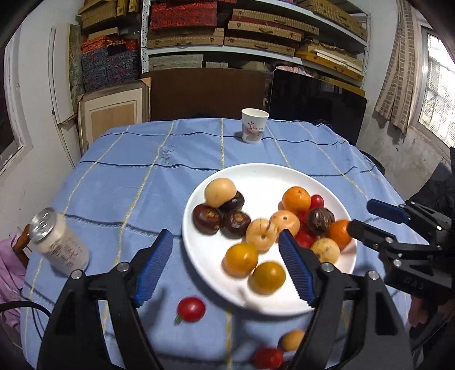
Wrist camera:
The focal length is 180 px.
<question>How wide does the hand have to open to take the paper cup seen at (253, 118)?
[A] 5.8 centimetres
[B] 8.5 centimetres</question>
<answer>A</answer>
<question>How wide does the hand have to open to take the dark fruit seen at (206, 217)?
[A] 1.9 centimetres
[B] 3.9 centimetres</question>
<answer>B</answer>
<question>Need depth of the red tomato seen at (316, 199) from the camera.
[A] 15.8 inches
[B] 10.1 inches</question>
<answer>B</answer>
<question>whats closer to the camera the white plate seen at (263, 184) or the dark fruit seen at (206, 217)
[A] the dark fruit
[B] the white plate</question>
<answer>A</answer>
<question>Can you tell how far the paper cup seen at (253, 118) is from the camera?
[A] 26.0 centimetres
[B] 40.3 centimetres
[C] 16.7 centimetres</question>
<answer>B</answer>
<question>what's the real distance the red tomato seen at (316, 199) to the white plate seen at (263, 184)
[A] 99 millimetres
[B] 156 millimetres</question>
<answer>A</answer>
